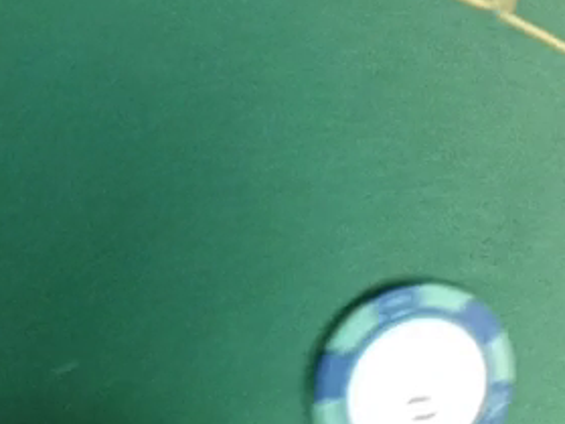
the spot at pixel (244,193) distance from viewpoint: 121 millimeters.
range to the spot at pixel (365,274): 125 millimeters.
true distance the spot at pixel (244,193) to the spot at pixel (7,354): 52 millimeters.
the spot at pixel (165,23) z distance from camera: 118 millimeters.
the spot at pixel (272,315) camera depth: 122 millimeters.
